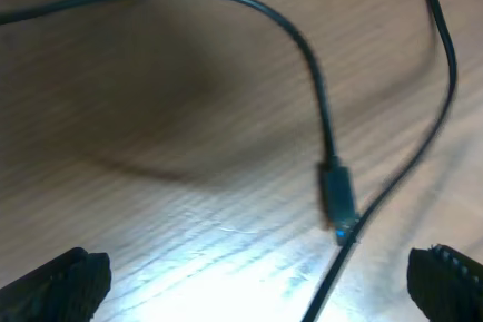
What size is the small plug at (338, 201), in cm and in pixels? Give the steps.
True span ≈ 4.3 cm
Edge pixels: (331, 162), (346, 238)
Apparent span = √((346 - 331)² + (238 - 162)²) = 77 px
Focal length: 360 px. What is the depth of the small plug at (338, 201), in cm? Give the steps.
Depth = focal length × true span / apparent span = 360 × 4.3 / 77 = 20.1 cm
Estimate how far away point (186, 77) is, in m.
0.176
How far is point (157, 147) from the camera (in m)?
0.172
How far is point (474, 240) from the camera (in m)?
0.222
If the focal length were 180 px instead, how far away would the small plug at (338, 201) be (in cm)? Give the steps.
Depth = focal length × true span / apparent span = 180 × 4.3 / 77 = 10.1 cm
